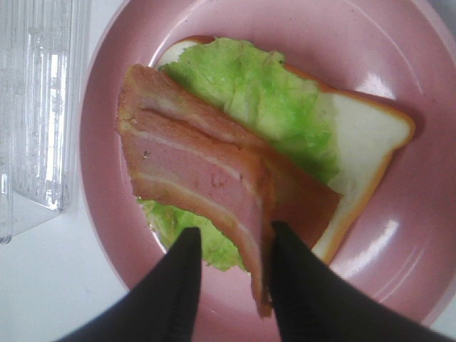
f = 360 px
[request] What is the fingertip distance to the plate at x=388, y=50 in cm?
[reply] The gap from the gripper tips to the plate at x=388, y=50 is around 10.4 cm.
